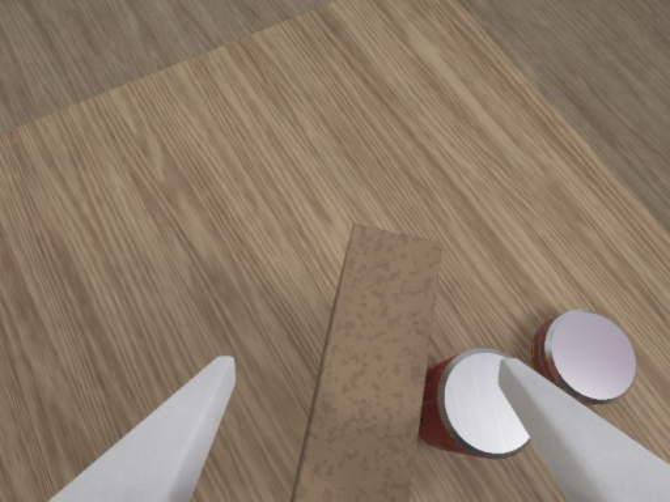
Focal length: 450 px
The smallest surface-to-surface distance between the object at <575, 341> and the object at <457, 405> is 0.06m.
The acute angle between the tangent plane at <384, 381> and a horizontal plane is 0 degrees.
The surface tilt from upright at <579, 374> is 90 degrees.
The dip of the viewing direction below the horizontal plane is 69 degrees.
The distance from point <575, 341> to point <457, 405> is 0.17m.
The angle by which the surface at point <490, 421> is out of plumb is 90 degrees.
